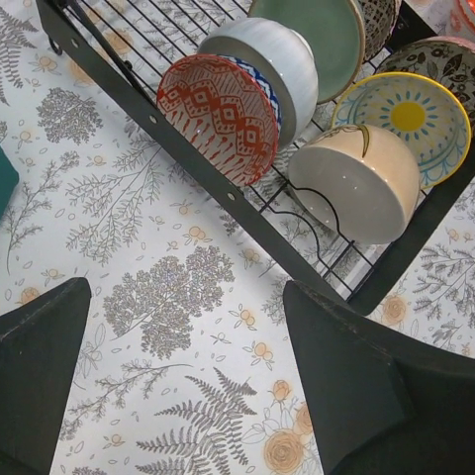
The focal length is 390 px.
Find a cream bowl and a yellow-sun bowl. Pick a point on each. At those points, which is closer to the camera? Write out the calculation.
Cream bowl: at (359, 178), depth ~ 30.9 cm
Yellow-sun bowl: at (406, 109), depth ~ 37.6 cm
Comparison: 30.9 < 37.6
Closer: cream bowl
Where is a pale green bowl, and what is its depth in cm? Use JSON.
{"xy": [315, 29], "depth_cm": 33.6}
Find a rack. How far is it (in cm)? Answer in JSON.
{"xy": [207, 178], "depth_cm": 34.5}
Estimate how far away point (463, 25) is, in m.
0.43
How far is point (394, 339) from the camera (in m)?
0.09
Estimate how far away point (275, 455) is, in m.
0.37
